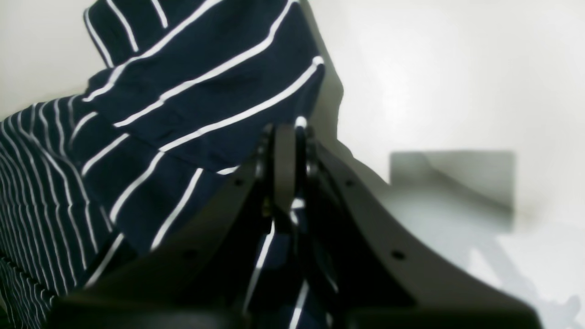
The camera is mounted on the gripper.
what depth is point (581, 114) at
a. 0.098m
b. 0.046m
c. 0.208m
a

